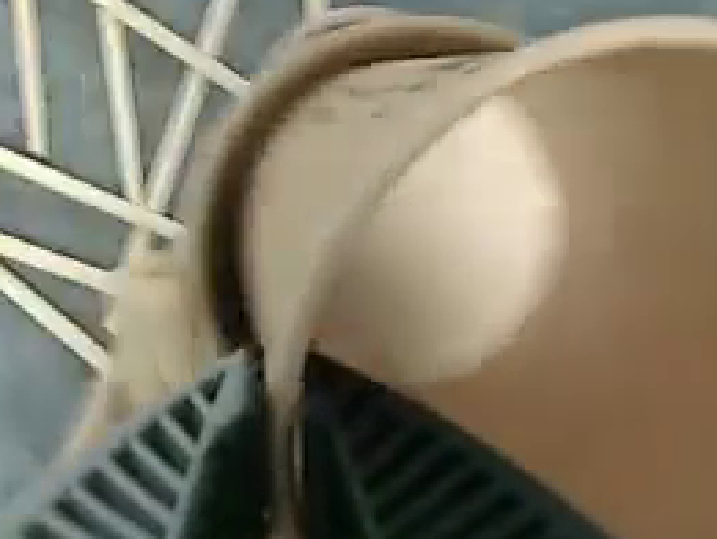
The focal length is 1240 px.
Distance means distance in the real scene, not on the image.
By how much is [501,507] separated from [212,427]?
0.027 meters

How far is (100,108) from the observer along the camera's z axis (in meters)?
0.350

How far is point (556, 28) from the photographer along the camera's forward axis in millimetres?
366

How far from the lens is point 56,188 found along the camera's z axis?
34.4cm

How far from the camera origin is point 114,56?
35.5cm

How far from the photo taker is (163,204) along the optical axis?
1.135 feet

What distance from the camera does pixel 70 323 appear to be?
334mm

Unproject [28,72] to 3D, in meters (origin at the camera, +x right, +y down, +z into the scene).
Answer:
(-0.094, -0.056, 0.352)

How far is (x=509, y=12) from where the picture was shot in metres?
0.367

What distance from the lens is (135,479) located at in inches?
4.30

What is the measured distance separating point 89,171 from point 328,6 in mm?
85

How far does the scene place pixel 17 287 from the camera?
0.335m

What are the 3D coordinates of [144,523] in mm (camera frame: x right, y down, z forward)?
(-17, 20, 102)

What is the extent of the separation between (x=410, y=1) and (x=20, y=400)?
0.518ft

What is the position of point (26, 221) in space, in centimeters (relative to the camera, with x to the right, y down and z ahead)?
(-9.0, -1.3, 34.0)
